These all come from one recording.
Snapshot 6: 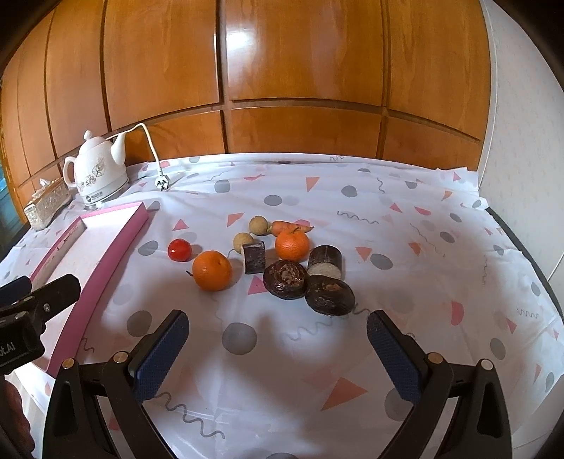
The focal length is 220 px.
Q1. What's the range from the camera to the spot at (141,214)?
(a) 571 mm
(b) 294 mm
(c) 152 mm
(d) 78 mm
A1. (b) 294 mm

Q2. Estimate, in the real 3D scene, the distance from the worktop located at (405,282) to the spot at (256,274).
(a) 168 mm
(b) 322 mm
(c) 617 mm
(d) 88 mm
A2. (a) 168 mm

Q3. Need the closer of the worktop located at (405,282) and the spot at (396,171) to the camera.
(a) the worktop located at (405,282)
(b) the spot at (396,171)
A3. (a) the worktop located at (405,282)

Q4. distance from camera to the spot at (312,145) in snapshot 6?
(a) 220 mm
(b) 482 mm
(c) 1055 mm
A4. (b) 482 mm

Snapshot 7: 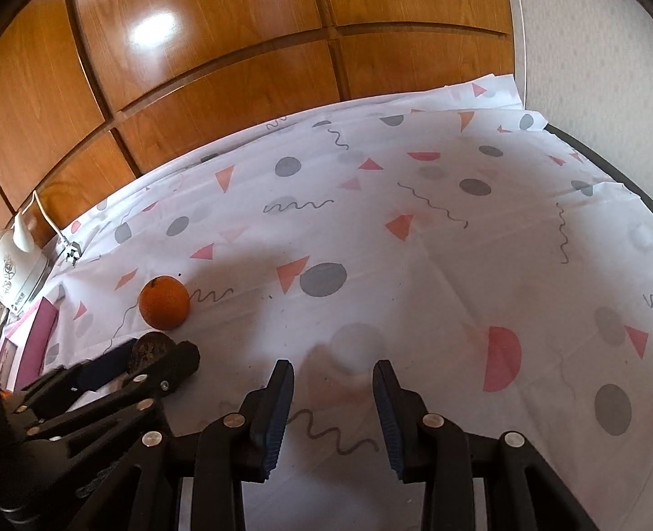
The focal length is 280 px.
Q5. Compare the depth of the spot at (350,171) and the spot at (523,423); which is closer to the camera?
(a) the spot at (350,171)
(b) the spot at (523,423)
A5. (b) the spot at (523,423)

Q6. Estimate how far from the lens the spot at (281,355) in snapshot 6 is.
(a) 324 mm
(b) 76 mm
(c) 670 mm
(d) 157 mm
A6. (d) 157 mm

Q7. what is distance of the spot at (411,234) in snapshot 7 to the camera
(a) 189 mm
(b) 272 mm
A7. (a) 189 mm

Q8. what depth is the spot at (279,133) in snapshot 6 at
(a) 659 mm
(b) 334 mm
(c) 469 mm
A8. (c) 469 mm

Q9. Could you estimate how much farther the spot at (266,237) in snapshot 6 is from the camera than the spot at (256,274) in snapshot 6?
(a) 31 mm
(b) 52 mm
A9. (b) 52 mm

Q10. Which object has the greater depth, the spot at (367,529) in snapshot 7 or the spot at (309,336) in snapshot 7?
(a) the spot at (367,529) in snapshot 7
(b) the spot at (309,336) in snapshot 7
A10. (b) the spot at (309,336) in snapshot 7

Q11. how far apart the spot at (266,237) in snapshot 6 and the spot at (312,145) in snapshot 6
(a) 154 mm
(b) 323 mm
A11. (b) 323 mm

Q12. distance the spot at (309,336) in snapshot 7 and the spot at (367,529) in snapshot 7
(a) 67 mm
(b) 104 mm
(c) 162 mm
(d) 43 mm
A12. (b) 104 mm

